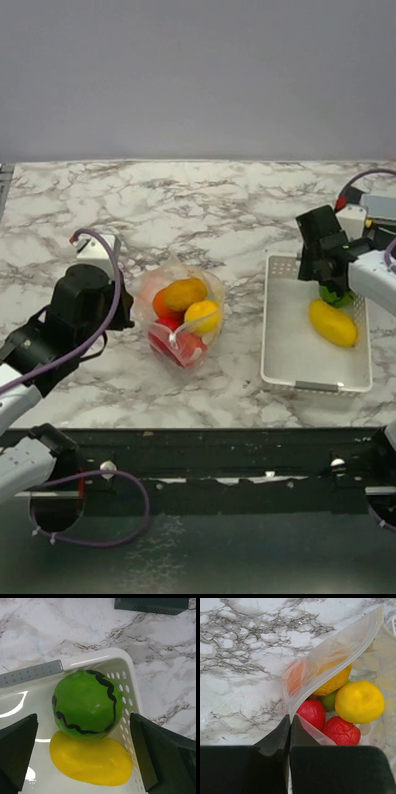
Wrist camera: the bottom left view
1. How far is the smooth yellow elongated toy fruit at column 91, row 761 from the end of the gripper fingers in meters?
0.069 metres.
